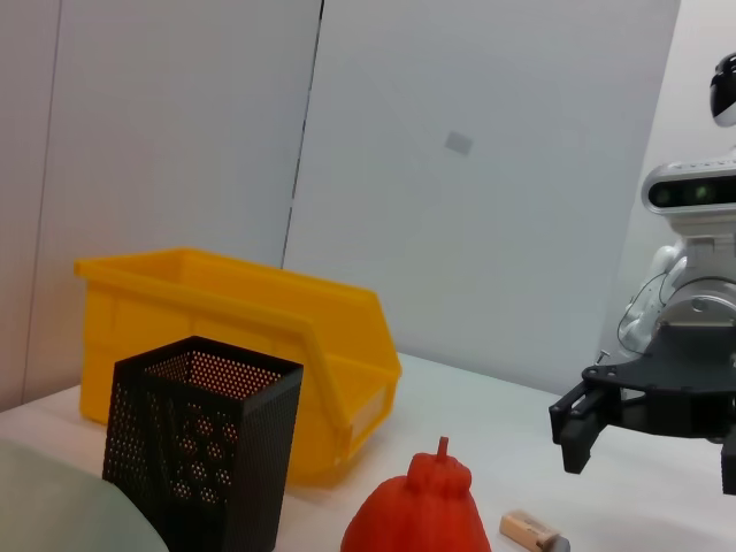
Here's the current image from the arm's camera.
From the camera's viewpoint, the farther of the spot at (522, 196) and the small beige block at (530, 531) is the spot at (522, 196).
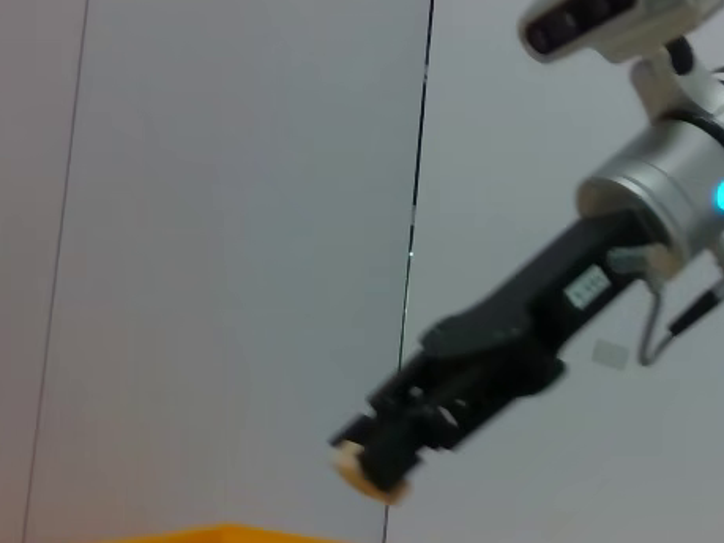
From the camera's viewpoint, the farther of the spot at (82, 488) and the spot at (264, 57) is the spot at (264, 57).
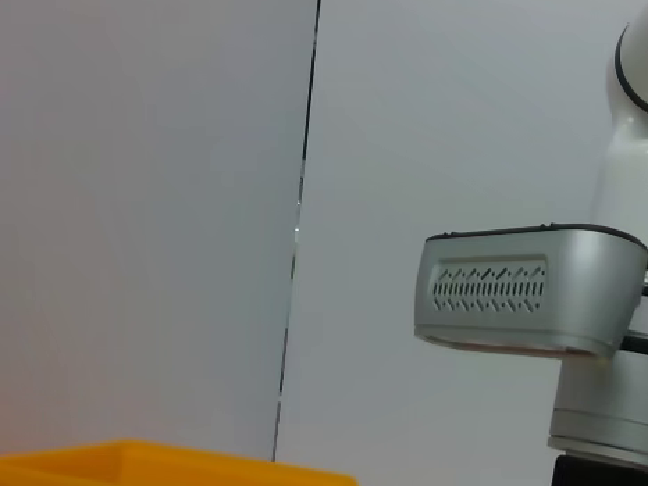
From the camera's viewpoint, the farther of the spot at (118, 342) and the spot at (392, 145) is the spot at (392, 145).
